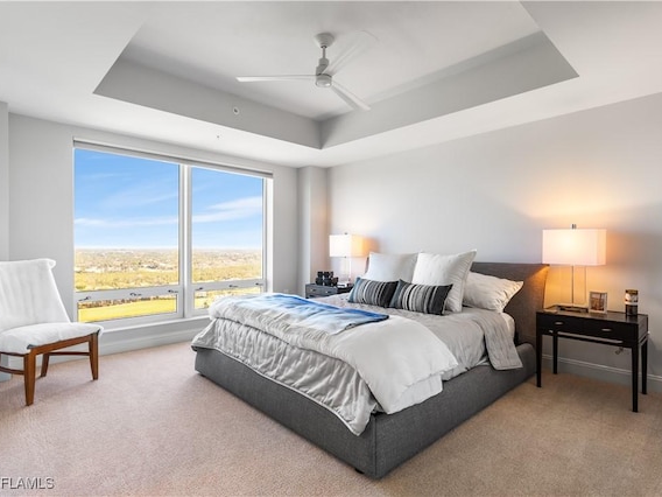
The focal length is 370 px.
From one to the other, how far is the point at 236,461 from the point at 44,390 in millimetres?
2051

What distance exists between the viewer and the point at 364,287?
3.61 metres

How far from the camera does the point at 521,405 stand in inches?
106

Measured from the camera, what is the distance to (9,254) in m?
3.63

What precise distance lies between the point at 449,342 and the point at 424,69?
7.65 ft

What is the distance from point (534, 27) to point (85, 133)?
167 inches

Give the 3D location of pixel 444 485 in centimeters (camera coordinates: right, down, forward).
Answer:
(56, 116, 181)

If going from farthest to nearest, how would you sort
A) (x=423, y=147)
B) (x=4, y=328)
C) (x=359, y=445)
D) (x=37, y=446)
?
(x=423, y=147) > (x=4, y=328) > (x=37, y=446) > (x=359, y=445)

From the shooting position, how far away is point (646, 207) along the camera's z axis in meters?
2.92

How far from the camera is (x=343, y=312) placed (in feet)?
8.75

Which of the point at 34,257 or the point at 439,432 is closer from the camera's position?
the point at 439,432

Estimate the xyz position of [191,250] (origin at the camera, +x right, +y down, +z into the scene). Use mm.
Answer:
(-1776, 23, 4872)

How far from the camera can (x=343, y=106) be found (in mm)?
4189

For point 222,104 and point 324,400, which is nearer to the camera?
point 324,400

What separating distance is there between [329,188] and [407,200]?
153 centimetres

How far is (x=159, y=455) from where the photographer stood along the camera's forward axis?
2.14 meters

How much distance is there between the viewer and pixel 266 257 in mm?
5659

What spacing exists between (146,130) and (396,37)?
278cm

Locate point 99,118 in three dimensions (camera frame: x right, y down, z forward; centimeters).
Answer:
(-223, -125, 371)

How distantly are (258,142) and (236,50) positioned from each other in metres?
1.50

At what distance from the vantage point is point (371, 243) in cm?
516

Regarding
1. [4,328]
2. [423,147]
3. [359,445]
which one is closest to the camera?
[359,445]

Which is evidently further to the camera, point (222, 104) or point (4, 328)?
point (222, 104)
